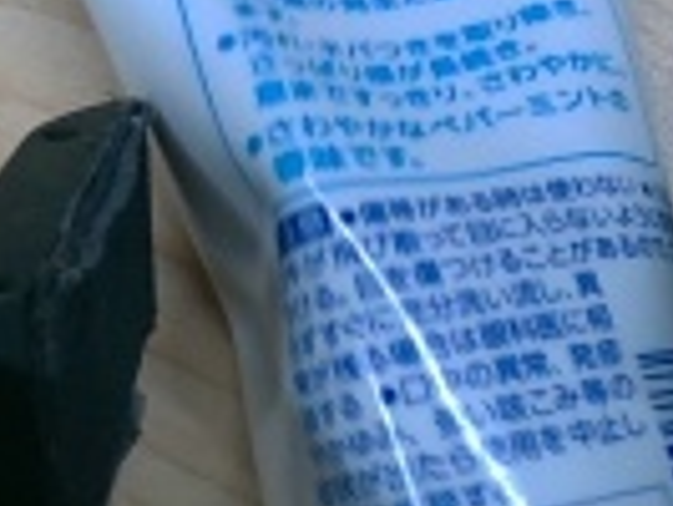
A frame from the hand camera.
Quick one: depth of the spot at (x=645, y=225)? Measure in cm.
Around 8.5 cm.
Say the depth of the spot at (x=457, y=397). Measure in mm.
Around 88 mm.
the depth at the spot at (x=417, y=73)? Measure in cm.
Around 8.8 cm.
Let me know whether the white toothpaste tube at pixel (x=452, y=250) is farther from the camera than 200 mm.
No.
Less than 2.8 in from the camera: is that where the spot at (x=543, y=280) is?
No.
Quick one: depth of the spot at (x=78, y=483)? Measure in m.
Around 0.076 m.
